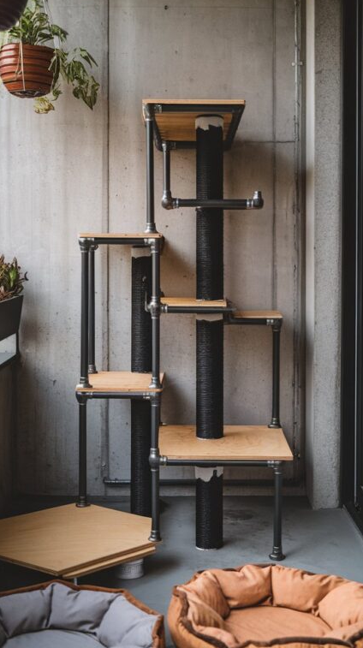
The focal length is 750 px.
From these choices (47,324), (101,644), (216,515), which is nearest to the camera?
(101,644)

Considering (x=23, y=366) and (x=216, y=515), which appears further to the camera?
(x=23, y=366)

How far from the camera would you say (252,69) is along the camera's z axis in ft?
13.0

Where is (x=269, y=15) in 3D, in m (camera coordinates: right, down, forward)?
(0.47, -1.64, 3.96)

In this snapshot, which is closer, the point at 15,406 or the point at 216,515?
the point at 216,515

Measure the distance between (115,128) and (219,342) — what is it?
1.34 metres

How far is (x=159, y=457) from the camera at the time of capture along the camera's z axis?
11.0 ft

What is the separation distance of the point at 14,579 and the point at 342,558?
1403 millimetres

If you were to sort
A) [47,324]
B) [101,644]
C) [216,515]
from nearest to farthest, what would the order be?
[101,644] → [216,515] → [47,324]

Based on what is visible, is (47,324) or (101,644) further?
(47,324)

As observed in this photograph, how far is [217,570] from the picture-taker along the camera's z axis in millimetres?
2976

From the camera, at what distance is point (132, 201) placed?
4021mm

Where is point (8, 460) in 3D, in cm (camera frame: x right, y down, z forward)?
(-92, 73, 403)

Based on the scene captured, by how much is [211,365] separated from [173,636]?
128 centimetres

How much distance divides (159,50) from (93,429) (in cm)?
207

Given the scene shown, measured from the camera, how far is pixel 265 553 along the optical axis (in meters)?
3.41

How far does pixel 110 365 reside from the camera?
410 centimetres

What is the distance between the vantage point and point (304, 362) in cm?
408

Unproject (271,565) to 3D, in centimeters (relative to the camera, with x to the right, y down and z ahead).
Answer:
(36, 95, 302)

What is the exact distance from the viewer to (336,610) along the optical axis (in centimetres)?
274

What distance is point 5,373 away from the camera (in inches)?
154

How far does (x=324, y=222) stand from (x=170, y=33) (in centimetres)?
130

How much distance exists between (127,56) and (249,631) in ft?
9.38
